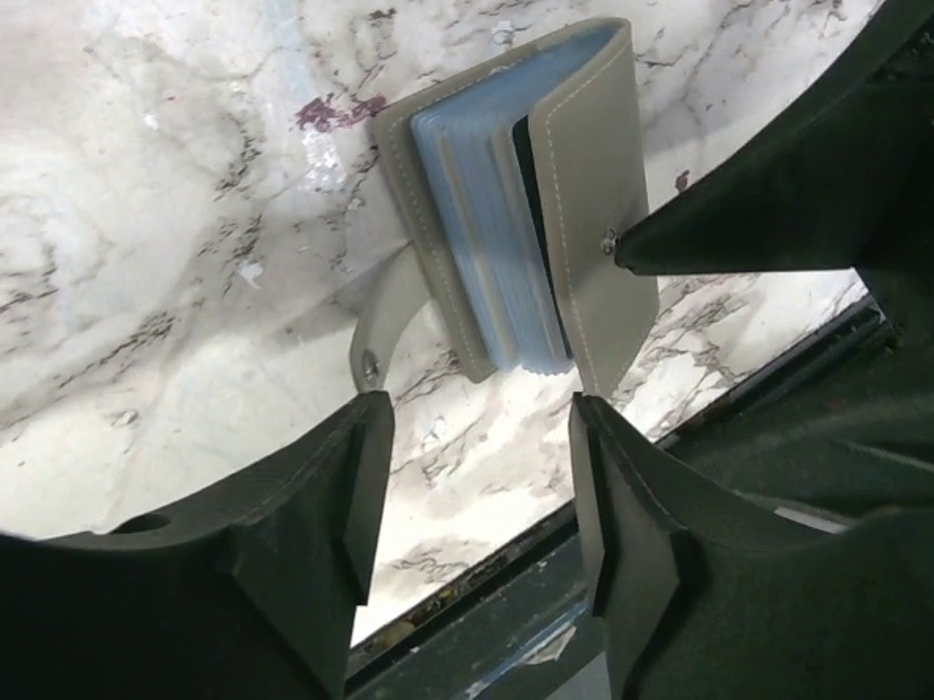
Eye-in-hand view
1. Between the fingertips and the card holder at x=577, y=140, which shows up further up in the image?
the card holder at x=577, y=140
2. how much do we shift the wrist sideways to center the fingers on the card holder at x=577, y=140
right: 2.5 cm
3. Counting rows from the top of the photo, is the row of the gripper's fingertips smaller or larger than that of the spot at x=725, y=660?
smaller
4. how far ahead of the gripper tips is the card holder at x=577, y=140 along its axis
5.9 cm
